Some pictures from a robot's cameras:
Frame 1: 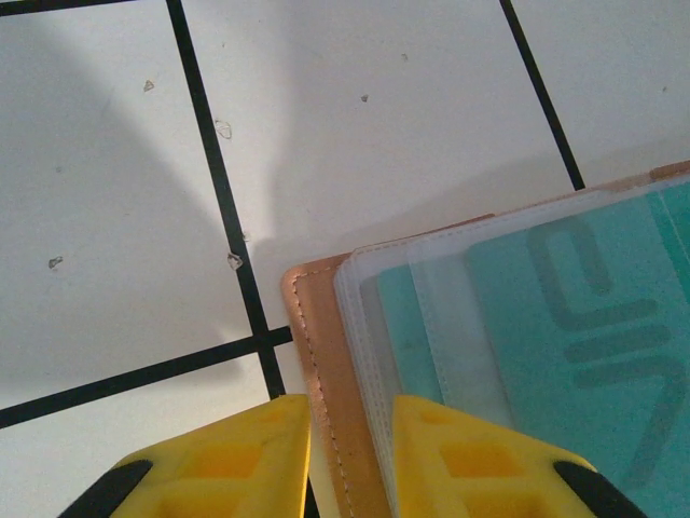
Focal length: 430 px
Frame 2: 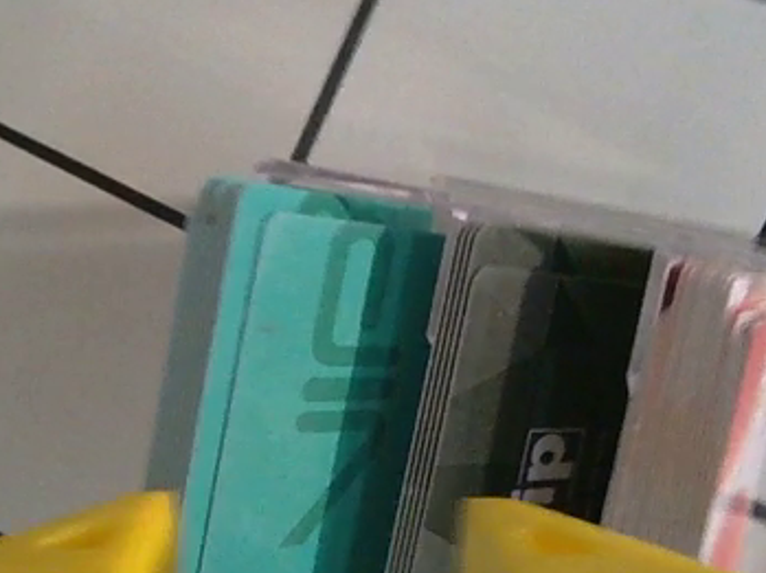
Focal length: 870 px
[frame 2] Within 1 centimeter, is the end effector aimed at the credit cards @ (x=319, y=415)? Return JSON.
{"estimate": false}

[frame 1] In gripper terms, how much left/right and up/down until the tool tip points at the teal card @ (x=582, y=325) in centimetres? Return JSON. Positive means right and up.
{"right_cm": 6.5, "up_cm": 0.4}

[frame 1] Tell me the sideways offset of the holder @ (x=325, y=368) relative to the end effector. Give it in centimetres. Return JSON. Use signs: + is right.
{"right_cm": -0.6}

